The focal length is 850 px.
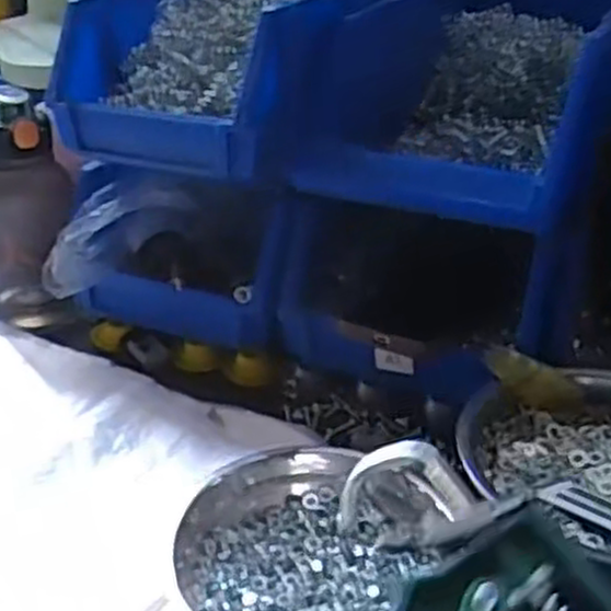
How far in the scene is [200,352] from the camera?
0.74 m

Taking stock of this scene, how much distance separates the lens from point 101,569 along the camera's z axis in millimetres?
528

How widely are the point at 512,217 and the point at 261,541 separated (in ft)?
0.88

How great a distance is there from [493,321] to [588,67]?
0.21m

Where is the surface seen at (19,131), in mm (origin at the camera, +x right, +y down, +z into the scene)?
(-237, -144, 697)

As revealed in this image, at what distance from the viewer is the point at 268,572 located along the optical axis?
513 millimetres

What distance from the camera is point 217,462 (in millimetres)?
625

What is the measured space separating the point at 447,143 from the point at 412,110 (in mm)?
79

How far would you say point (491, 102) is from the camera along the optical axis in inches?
30.97

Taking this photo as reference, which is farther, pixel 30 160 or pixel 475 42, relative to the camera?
pixel 475 42

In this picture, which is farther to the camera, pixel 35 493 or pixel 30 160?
pixel 30 160

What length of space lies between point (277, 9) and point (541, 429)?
0.35m

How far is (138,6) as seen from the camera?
0.74 meters

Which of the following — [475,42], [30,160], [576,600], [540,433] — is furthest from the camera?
[475,42]

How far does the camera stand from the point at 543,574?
0.33 metres

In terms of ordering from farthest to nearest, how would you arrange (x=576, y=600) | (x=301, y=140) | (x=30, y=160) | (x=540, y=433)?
1. (x=30, y=160)
2. (x=301, y=140)
3. (x=540, y=433)
4. (x=576, y=600)

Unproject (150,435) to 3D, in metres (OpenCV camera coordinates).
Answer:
(-0.117, 0.098, 0.642)

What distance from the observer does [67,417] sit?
2.170 feet

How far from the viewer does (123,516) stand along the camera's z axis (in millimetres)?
576

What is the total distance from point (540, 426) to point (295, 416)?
0.627 ft

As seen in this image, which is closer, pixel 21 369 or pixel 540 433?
pixel 540 433

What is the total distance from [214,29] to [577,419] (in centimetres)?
42.8

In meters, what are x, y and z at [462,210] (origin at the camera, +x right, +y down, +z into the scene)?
(0.111, -0.067, 0.604)
